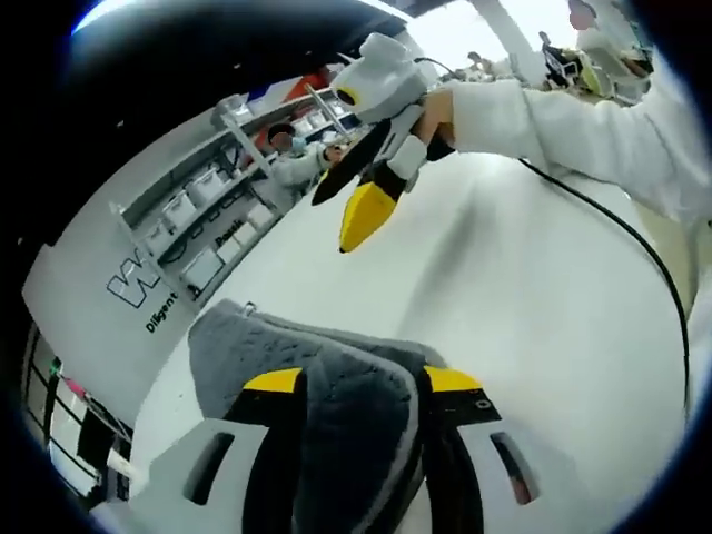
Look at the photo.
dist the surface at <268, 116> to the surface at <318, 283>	3.08 m.
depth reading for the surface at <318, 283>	0.30 m.
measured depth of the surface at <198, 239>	2.20 m.
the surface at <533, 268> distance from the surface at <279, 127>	1.98 m.
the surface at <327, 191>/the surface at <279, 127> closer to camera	The surface at <327, 191>.
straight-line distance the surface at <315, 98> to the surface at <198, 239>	2.54 m.
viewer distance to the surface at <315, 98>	2.79 m.
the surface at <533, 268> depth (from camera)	0.12 m.
